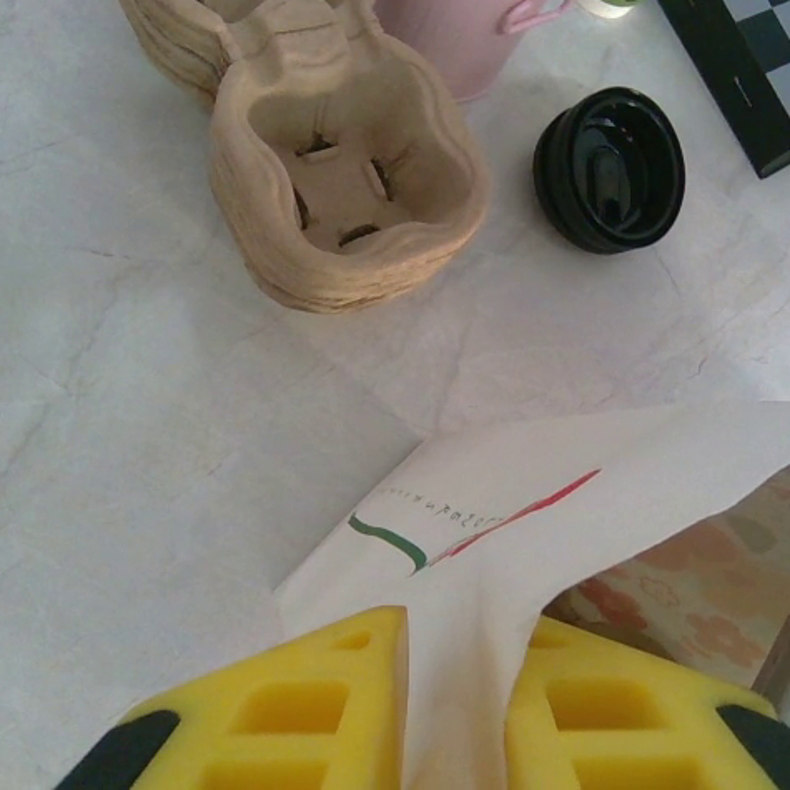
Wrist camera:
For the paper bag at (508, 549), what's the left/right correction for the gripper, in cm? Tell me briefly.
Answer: Best guess: 1.0 cm right.
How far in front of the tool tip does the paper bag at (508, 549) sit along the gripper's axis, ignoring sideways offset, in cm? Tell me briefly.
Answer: Around 1.3 cm to go.
